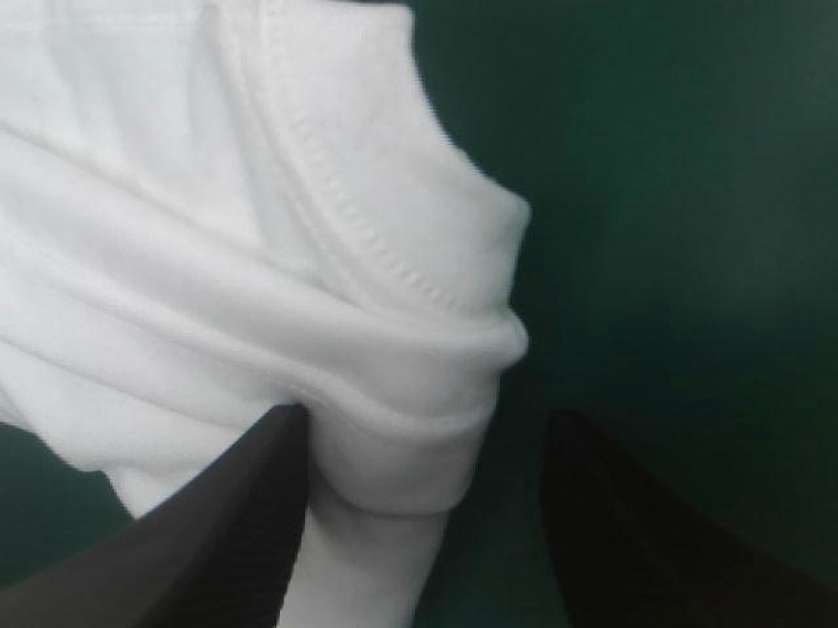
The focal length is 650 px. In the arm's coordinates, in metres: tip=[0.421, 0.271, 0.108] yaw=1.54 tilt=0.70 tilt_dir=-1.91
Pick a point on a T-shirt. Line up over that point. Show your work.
T-shirt: pixel (393, 327)
Going straight down, the gripper lands at: (424, 453)
Offset right in the picture ≈ 0.001 m
Offset up in the picture ≈ 0.026 m
Picture right, in the arm's axes = (cos(yaw), sin(yaw)) = (cos(1.54), sin(1.54)) = (0.031, 1.000)
Picture up, in the arm's axes = (-sin(yaw), cos(yaw)) = (-1.000, 0.031)
Move = offset right * picture right + offset up * picture up = 0.001 * (0.031, 1.000) + 0.026 * (-1.000, 0.031) = (-0.026, 0.002) m
New position = tip + move = (0.421, 0.271) + (-0.026, 0.002) = (0.395, 0.273) m
Distance to move = sqrt((-0.026)^2 + 0.002^2) = 0.026 m
Already lined up (within 0.02 m)? 0.026 >= 0.02, so no
